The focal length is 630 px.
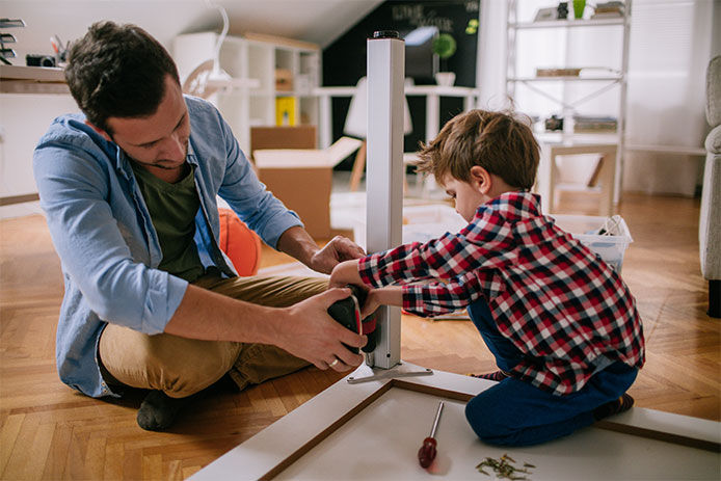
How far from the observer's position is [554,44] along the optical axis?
4.37m

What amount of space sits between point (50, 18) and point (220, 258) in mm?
2517

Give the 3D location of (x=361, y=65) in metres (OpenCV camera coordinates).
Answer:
(0.00, -1.45, 5.22)

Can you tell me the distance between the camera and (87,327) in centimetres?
113

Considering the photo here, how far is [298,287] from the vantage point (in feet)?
4.37

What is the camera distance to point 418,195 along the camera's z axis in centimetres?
403

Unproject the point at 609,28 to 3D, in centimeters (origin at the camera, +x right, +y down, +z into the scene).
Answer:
(161, -137, 407)

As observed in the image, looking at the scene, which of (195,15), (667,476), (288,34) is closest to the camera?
(667,476)

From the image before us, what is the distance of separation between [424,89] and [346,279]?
2.90 metres

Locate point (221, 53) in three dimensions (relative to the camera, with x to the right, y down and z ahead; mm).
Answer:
(-928, -1251, 4215)

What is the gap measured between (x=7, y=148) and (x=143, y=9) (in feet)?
3.47

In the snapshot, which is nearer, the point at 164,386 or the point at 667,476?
the point at 667,476

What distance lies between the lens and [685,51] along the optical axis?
12.6 feet

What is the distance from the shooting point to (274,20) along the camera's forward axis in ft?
14.7

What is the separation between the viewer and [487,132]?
1021 millimetres

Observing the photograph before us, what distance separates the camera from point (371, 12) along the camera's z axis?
5.11m

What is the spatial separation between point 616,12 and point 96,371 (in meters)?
3.37

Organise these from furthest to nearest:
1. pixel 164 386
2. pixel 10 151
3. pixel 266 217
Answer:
1. pixel 10 151
2. pixel 266 217
3. pixel 164 386

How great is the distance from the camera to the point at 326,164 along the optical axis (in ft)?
8.60

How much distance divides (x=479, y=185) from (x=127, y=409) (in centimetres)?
77

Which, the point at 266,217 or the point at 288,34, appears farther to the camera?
the point at 288,34

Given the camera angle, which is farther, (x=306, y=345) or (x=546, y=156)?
(x=546, y=156)

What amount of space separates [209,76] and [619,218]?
1860mm
